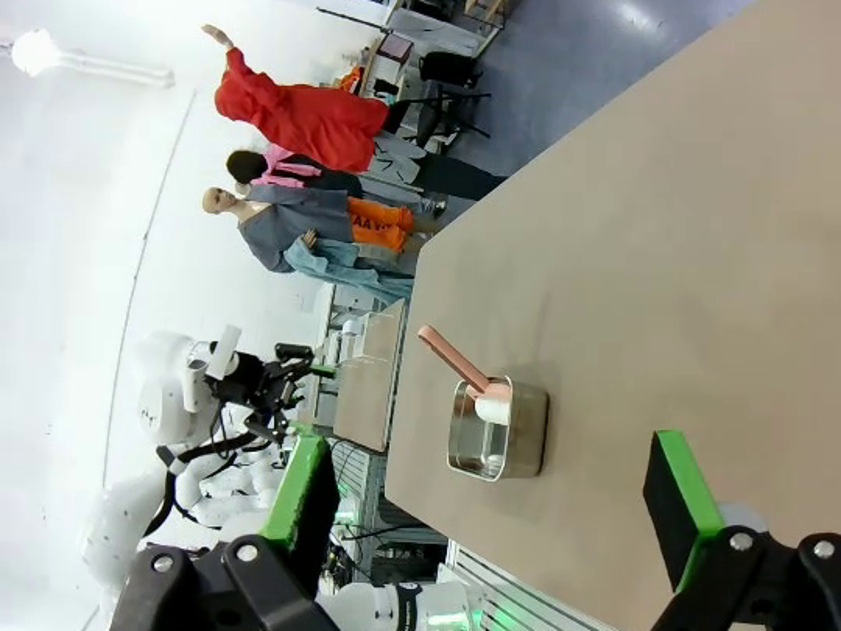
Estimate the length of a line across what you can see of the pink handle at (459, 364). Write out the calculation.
True size ≈ 10.6 cm
Endpoints: (420, 328), (485, 387)
Apparent size = √((485 − 420)² + (387 − 328)²) = 88 px
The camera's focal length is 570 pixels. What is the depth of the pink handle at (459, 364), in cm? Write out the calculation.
Distance from the camera = focal length × true size ÷ apparent size = 570 × 10.6 ÷ 88 = 68.7 cm
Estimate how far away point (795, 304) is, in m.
0.379
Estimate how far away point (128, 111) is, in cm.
420.0
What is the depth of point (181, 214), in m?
4.371
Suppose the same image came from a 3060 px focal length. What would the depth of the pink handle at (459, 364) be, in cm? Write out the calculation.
Distance from the camera = focal length × true size ÷ apparent size = 3060 × 10.6 ÷ 88 = 368.6 cm
